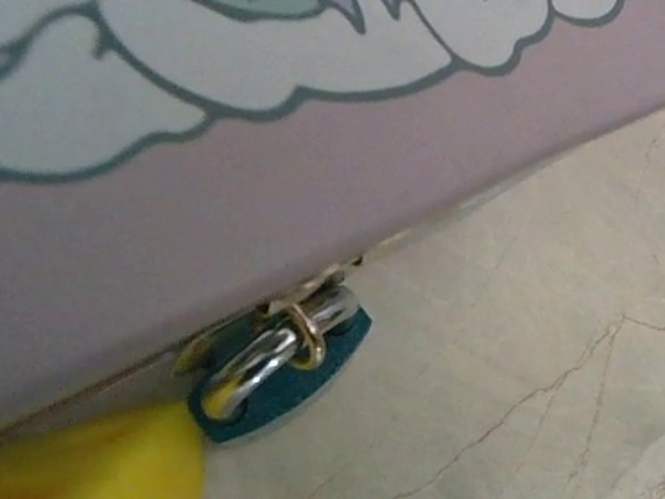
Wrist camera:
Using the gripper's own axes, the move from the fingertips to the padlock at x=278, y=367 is 23 mm left, 2 mm up and 11 mm forward.
